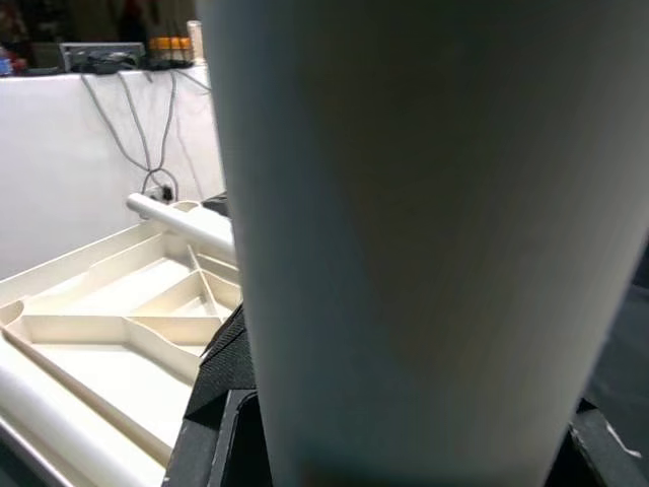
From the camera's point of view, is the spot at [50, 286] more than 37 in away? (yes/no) no
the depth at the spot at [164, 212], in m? 0.514 m
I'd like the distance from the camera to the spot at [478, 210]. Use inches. 1.6 in
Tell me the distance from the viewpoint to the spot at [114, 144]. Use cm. 98.3 cm
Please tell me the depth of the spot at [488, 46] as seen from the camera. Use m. 0.035 m
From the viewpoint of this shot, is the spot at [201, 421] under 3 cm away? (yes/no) no
